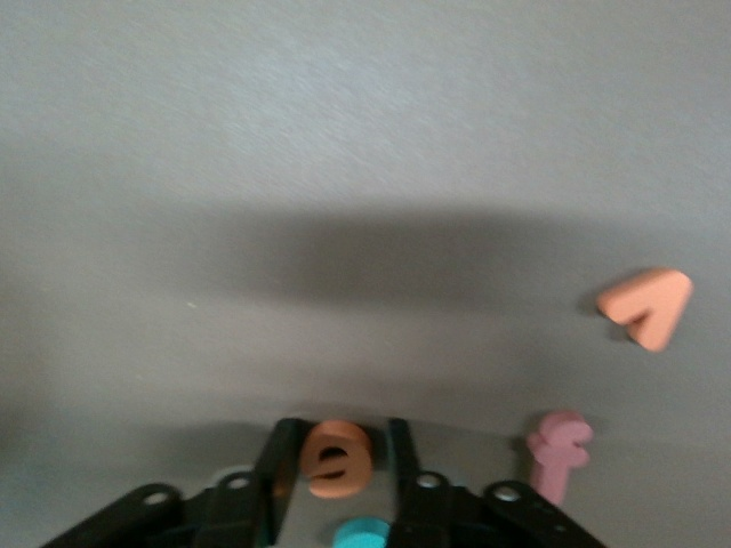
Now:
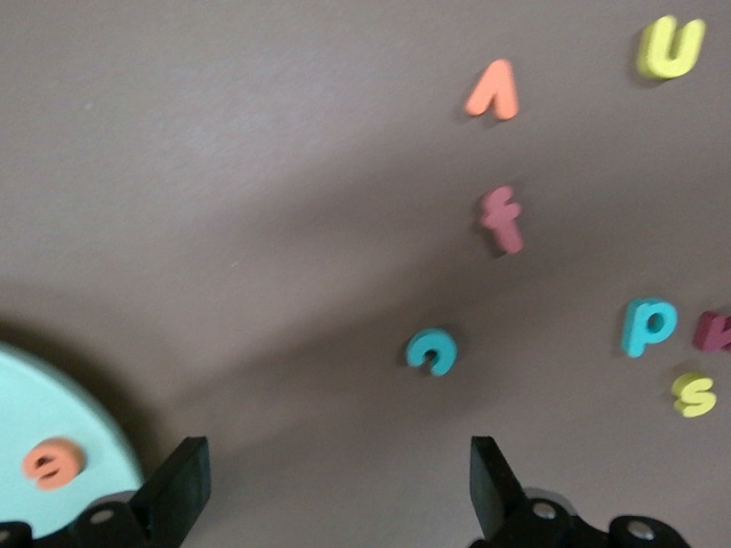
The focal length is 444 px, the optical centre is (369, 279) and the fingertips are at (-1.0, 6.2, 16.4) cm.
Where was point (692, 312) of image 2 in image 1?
out of view
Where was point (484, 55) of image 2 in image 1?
[667, 252]
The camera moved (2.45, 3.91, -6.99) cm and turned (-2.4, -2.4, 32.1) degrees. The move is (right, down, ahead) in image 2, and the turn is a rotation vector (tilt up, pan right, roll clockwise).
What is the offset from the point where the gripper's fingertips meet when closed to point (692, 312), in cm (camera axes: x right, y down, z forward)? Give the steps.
Match in image 1: out of view, so can't triangulate
Estimated depth: about 24.4 cm
Right of the camera: about 18.0 cm
Down from the camera: about 1.8 cm
From the fingertips = (right, down, depth) - fingertips = (18.0, 1.8, 24.4) - (-1.0, 6.2, 16.4) = (19.0, -4.4, 8.0) cm
Between the fingers? no
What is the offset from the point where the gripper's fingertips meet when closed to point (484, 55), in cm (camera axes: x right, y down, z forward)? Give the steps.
Match in image 1: (667, 252)
Lens distortion: small
Corrected for the turn = (667, 252) rotated by (2.4, 2.4, -32.1) degrees = (629, 67)
Disparity in x = 629 - 484 = 145 px
Pixels from centre = 629 - 369 = 260 px
Depth = (focal length * move right - pixels from centre * move ahead) / disparity = (444 * 2.45 - 260 * (-6.99)) / 145 = (1087.8 - (-1817.4)) / 145 = 2905.2 / 145 = 20.0 cm
Right of the camera = (x - centre x) * depth / focal length = (484 - 369) * 20.0 / 444 = 5.2 cm
Down from the camera = (y - centre y) * depth / focal length = (55 - 279) * 20.0 / 444 = -10.1 cm
From the fingertips = (right, down, depth) - fingertips = (5.2, -10.1, 20.0) - (-1.0, 6.2, 16.4) = (6.2, -16.3, 3.6) cm
Between the fingers? no
